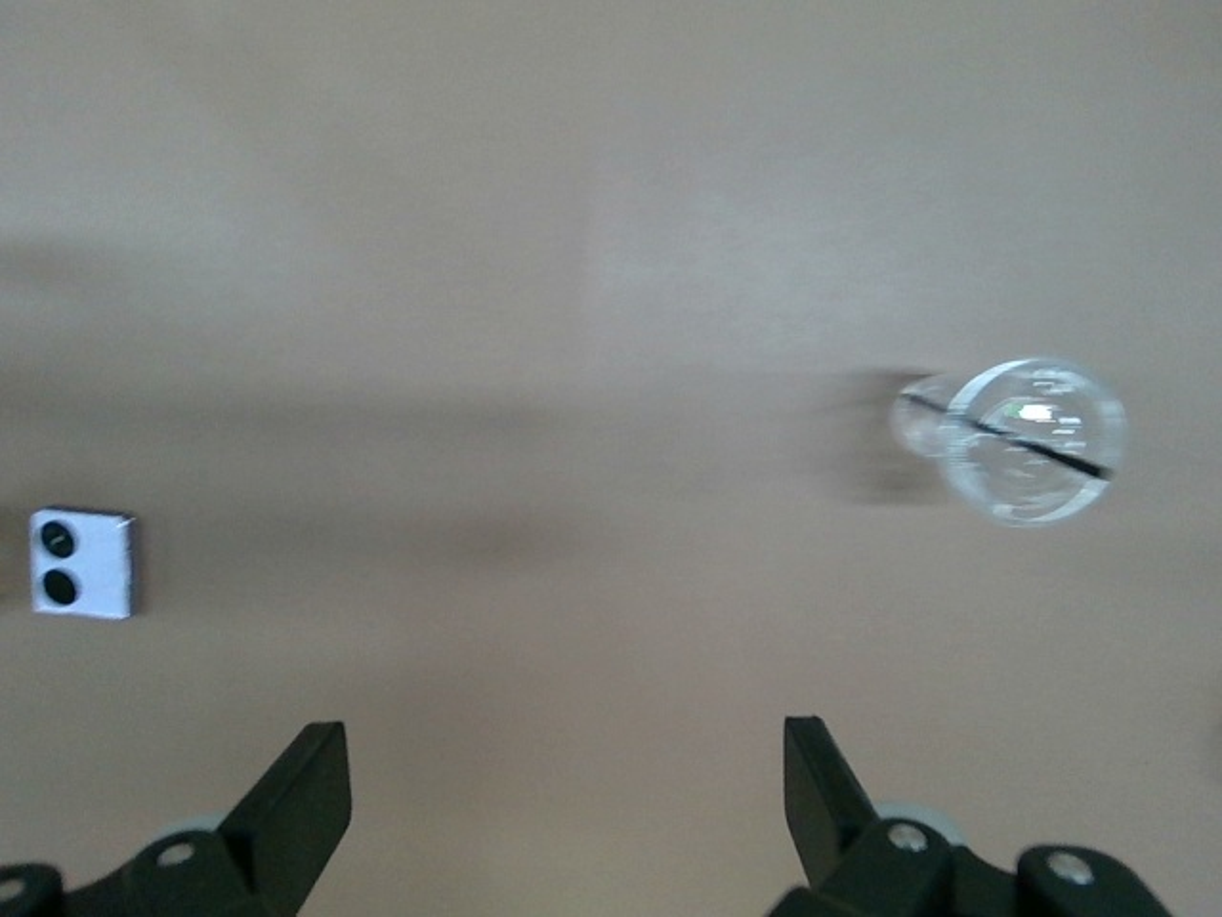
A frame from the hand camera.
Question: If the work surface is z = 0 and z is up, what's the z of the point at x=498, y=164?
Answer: 0.0 in

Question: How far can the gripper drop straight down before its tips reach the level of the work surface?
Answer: 16.0 in

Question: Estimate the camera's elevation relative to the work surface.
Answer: 21.9 in

